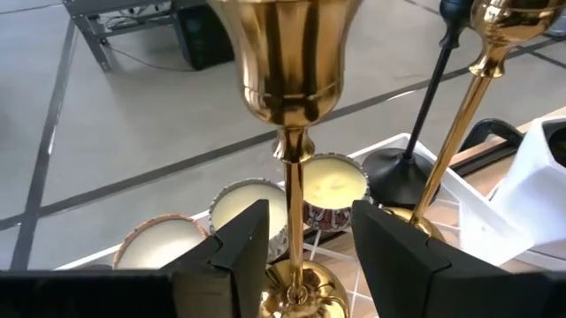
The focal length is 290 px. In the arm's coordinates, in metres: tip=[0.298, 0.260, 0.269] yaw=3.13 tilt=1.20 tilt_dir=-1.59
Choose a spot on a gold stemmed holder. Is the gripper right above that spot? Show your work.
Gold stemmed holder: at (509, 21)
Where the gripper would land: (300, 313)
Error right in the image ≈ 0.060 m
Error up in the image ≈ 0.027 m
Image right, in the arm's axes = (cos(yaw), sin(yaw)) = (cos(3.13), sin(3.13)) = (-1.000, 0.012)
Image up, in the arm's axes = (-sin(yaw), cos(yaw)) = (-0.012, -1.000)
Move = error right × image right + error up × image up = 0.060 × (-1.000, 0.012) + 0.027 × (-0.012, -1.000) = (-0.060, -0.026) m
Target = tip + move = (0.298, 0.260) + (-0.060, -0.026) = (0.238, 0.234) m
Distance to move = √((-0.060)² + (-0.026)²) = 0.065 m
Lined up (within 0.02 m)? 0.065 ≥ 0.02, so no
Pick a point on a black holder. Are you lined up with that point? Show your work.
Black holder: at (398, 169)
Where the gripper would land: (300, 313)
Error right in the image ≈ 0.091 m
Error up in the image ≈ 0.116 m
Image right, in the arm's axes = (cos(yaw), sin(yaw)) = (cos(3.13), sin(3.13)) = (-1.000, 0.012)
Image up, in the arm's axes = (-sin(yaw), cos(yaw)) = (-0.012, -1.000)
Move = error right × image right + error up × image up = 0.091 × (-1.000, 0.012) + 0.116 × (-0.012, -1.000) = (-0.092, -0.115) m
Target = tip + move = (0.298, 0.260) + (-0.092, -0.115) = (0.206, 0.145) m
Distance to move = √((-0.092)² + (-0.115)²) = 0.147 m
Lined up (within 0.02 m)? 0.147 ≥ 0.02, so no
